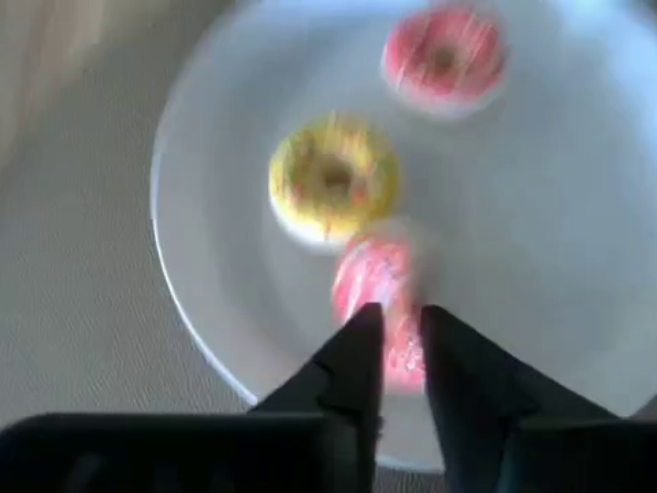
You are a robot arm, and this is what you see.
If the wrist camera rolled 180 degrees about its lens axis, on which side of the tiny red-pink donut located at (453,28) would the tiny yellow donut located at (334,178) appear, right or left?
Answer: right
Is this statement true or false: the tiny red-pink donut located at (453,28) is not to the right of the tiny yellow donut located at (334,178)?
Answer: false
